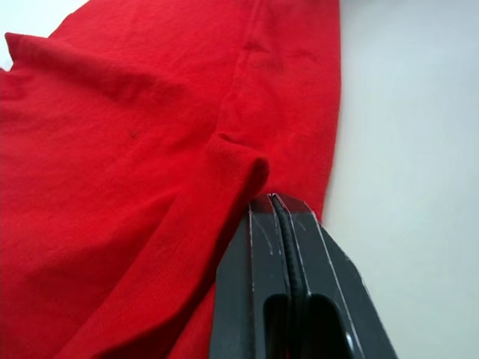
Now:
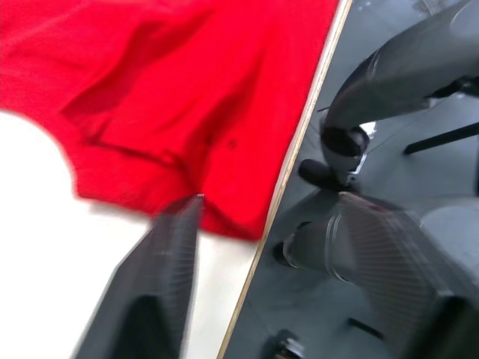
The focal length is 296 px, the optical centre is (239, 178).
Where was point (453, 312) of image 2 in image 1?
on the gripper
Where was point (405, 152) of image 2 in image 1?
out of view
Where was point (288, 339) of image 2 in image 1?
out of view
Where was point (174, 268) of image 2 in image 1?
on the gripper
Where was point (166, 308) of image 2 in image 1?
on the gripper
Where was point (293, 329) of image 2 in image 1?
out of view
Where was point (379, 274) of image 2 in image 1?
on the gripper
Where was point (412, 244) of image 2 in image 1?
on the gripper
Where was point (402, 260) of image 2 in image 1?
on the gripper
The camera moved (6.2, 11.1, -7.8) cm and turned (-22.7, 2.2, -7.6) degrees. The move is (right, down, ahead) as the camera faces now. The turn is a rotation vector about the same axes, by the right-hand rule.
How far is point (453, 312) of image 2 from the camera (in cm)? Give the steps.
In image 1: it moves with the camera, so can't triangulate
Estimated depth ≈ 5.7 cm
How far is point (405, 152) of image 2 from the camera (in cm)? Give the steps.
In image 1: out of view, so can't triangulate
Estimated depth ≈ 83.6 cm
